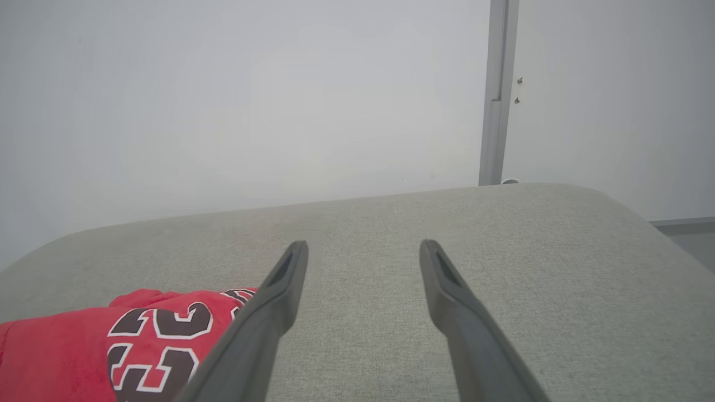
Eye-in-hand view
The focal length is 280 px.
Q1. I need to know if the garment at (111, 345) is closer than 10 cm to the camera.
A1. nope

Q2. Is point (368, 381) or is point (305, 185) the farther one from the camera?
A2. point (305, 185)

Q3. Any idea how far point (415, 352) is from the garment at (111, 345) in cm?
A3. 23.7 cm

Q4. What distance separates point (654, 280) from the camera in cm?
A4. 24.1 cm

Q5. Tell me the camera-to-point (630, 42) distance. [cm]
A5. 56.3 cm

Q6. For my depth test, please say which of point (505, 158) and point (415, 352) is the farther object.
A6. point (505, 158)

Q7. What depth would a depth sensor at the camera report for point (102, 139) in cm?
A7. 63.2 cm

